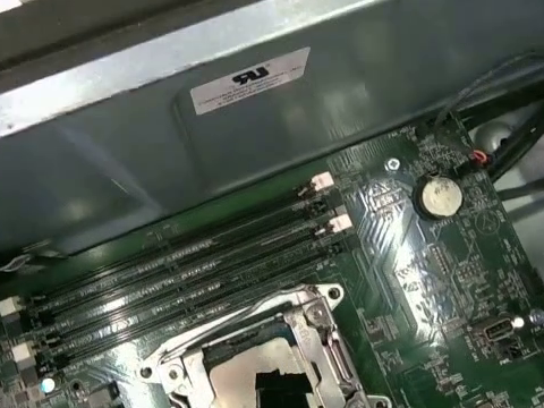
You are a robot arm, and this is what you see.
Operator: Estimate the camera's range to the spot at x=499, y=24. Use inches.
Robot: 5.2 inches.
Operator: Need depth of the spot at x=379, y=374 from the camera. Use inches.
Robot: 8.3 inches.
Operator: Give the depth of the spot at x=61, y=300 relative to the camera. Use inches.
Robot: 8.0 inches.
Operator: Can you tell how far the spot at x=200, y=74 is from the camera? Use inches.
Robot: 3.8 inches.
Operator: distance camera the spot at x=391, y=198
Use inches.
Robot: 8.9 inches.
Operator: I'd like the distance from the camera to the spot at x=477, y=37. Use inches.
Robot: 5.4 inches.
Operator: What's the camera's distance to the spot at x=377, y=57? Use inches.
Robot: 5.0 inches.
